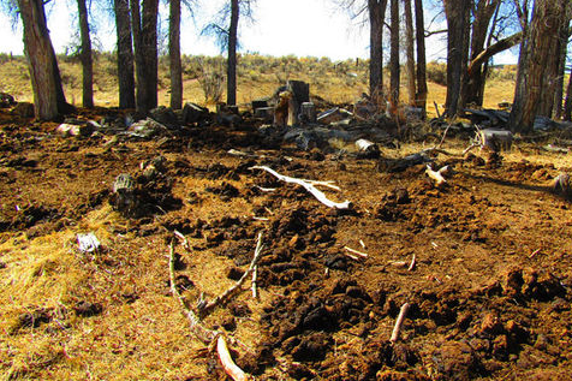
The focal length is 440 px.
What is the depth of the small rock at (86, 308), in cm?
309.2
